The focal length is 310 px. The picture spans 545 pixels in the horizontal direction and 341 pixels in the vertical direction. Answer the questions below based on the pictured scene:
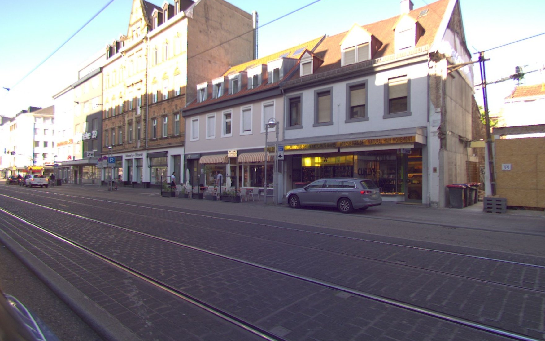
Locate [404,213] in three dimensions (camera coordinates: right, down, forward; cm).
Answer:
(562, 178, 1304)

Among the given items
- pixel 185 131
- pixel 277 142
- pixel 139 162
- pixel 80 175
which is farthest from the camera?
pixel 80 175

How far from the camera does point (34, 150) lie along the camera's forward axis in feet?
262

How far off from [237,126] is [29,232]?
1750 cm

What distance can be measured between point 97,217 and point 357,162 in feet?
42.4

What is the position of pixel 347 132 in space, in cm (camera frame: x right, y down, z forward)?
(431, -210, 1762)

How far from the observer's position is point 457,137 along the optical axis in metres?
16.3

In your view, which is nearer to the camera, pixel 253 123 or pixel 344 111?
pixel 344 111

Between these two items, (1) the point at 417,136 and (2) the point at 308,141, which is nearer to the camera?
(1) the point at 417,136

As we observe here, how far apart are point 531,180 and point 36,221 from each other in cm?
1780

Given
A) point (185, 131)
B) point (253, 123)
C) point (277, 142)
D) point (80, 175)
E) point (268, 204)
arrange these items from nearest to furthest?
point (268, 204), point (277, 142), point (253, 123), point (185, 131), point (80, 175)

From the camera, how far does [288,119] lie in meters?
20.8

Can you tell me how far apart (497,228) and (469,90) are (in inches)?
489

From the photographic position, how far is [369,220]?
11.3 meters

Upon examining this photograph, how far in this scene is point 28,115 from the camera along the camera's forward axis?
7921 centimetres

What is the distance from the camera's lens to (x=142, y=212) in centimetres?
1221

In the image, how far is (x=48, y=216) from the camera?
10.9 meters

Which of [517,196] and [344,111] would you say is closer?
[517,196]

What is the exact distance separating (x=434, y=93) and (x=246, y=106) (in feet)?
43.5

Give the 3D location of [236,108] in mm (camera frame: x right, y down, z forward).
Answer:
(-2858, -4773, 24367)

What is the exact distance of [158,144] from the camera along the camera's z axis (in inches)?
1288

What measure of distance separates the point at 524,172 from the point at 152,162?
32.3m

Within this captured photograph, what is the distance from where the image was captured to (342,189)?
13.2 meters
